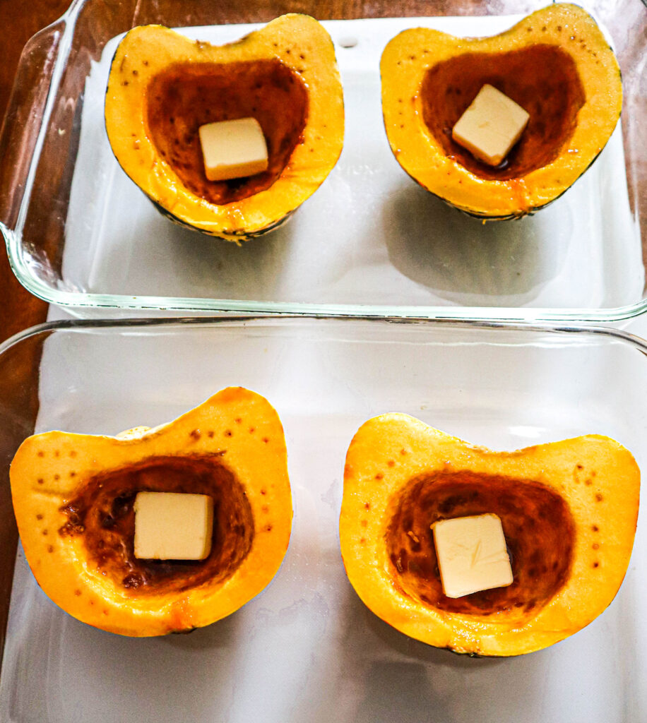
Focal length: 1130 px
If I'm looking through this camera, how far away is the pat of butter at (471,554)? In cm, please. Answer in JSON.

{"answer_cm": 48.6}

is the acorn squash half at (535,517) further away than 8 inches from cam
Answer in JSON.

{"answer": true}

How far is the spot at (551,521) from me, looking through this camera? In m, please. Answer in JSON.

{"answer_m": 0.486}

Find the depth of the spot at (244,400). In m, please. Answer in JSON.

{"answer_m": 0.477}

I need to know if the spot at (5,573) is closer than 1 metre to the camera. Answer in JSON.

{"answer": true}

